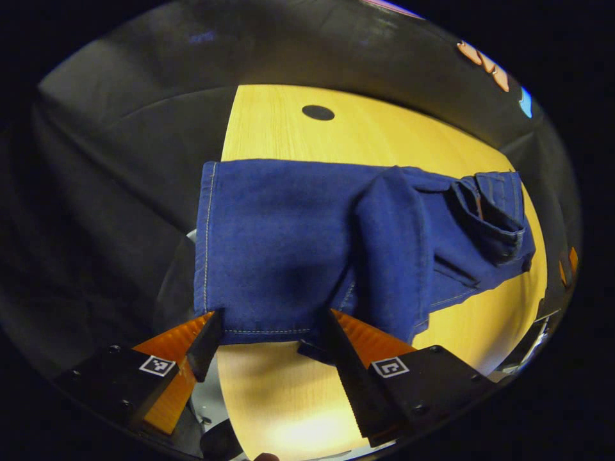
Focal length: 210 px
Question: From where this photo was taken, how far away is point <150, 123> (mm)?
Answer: about 277 mm

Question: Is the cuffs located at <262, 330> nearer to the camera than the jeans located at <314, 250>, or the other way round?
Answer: the cuffs

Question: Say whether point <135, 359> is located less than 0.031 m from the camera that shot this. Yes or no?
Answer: no

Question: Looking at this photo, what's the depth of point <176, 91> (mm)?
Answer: about 250 mm

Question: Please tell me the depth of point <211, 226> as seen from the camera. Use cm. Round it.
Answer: about 16 cm

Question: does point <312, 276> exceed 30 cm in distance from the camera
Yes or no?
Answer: no

